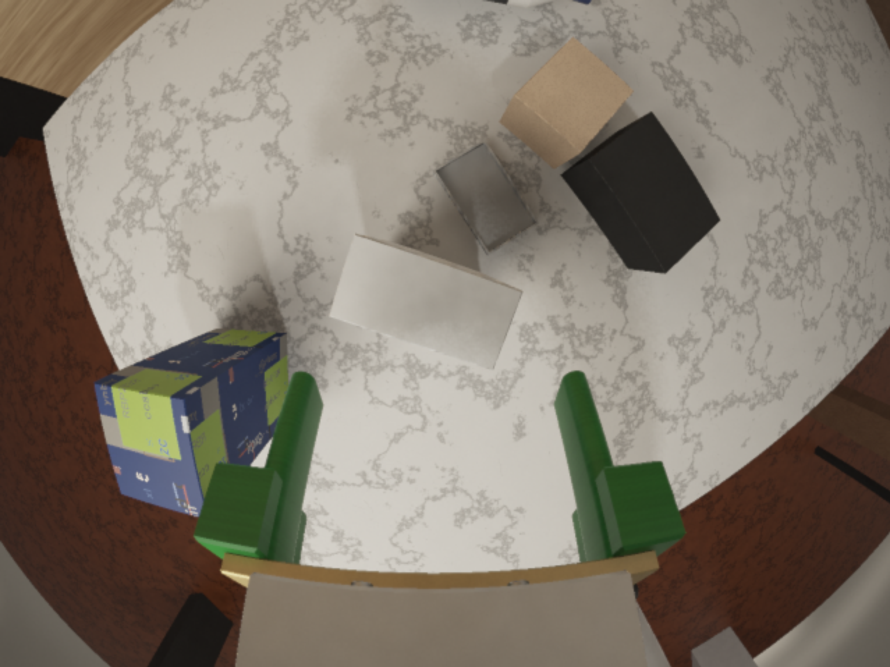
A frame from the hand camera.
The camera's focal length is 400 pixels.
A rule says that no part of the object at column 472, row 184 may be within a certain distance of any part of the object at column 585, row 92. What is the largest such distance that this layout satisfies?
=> 0.9 in.
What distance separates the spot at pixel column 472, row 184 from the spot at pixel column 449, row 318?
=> 7.0 in.
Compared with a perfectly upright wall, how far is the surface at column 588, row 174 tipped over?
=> 0°.
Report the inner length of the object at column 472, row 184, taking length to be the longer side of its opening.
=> 3.1 in.
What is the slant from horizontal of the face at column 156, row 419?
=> 0°.
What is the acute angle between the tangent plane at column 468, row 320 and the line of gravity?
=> 90°.
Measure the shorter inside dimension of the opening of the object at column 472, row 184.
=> 1.8 in.
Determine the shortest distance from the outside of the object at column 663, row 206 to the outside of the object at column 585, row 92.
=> 0.3 in.
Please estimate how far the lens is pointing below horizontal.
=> 78°.
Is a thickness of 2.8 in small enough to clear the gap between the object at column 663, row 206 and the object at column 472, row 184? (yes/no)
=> No.
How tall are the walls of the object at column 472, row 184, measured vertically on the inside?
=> 0.3 in.
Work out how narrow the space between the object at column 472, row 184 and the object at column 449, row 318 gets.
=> 0.6 in.
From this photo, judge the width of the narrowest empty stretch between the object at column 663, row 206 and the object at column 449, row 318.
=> 4.2 in.
